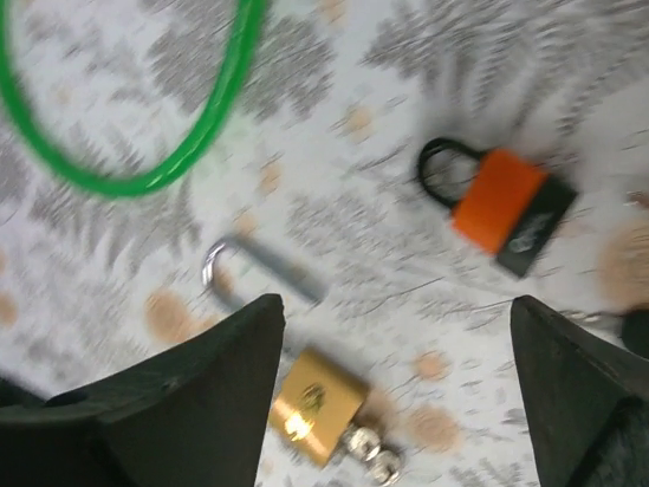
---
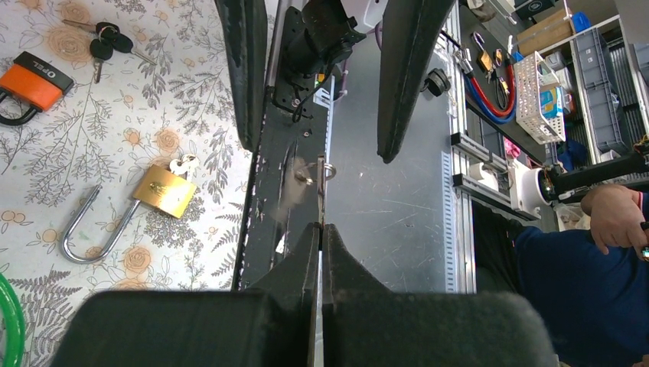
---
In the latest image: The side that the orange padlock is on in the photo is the left.
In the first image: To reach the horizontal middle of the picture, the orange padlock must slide left.
